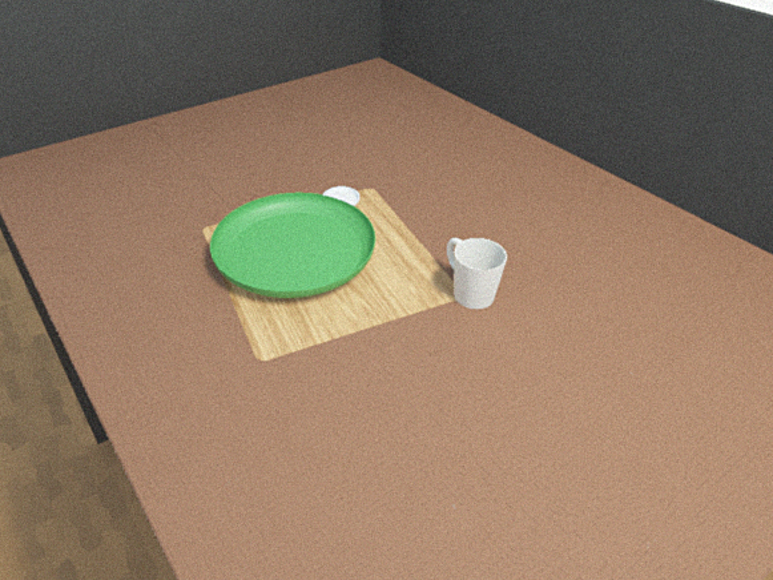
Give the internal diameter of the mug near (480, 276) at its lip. 0.072 m
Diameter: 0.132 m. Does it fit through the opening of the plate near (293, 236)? yes
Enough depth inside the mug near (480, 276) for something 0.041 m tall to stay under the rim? yes
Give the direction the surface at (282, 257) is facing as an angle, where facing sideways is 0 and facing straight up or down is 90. 90 degrees
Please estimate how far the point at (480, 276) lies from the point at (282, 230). 0.361 m
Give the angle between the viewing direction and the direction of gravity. 48 degrees
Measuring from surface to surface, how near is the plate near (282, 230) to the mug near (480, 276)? 0.113 m
